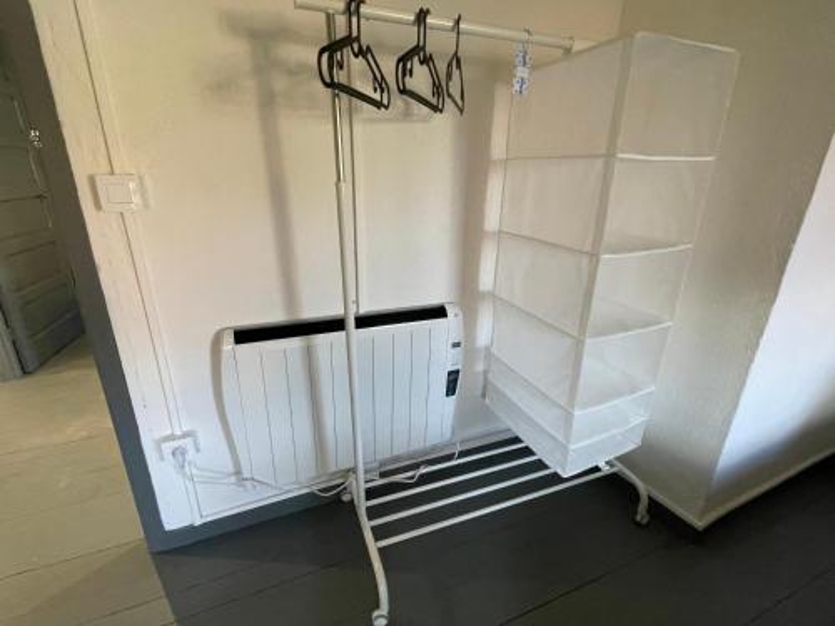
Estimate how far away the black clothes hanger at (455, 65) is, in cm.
105.5
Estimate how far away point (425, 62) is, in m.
0.968
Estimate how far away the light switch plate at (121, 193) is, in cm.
100.7
